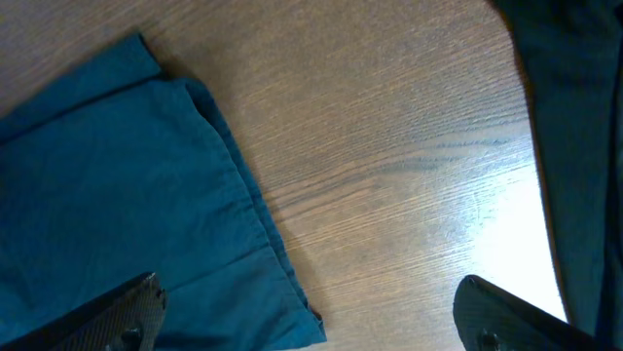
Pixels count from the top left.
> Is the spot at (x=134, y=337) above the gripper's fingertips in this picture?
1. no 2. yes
1
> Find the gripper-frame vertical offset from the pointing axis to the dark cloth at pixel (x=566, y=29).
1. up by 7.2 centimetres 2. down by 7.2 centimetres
1
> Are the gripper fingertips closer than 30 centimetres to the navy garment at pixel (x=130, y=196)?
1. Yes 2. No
1
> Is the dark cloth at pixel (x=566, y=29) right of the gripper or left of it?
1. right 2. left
1
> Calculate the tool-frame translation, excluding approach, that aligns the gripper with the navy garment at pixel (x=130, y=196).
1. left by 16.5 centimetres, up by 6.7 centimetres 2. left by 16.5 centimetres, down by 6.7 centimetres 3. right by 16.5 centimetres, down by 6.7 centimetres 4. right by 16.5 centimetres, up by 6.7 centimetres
2
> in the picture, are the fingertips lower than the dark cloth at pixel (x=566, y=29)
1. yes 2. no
1
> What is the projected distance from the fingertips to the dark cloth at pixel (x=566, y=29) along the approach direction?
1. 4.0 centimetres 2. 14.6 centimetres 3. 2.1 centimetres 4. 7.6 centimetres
2
